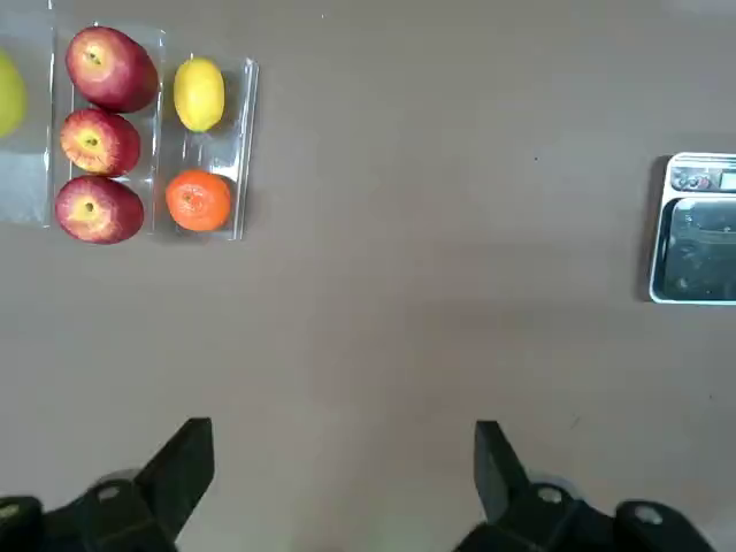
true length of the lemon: 8.2 centimetres
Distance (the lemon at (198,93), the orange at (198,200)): 12.0 centimetres
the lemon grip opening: 5.8 centimetres
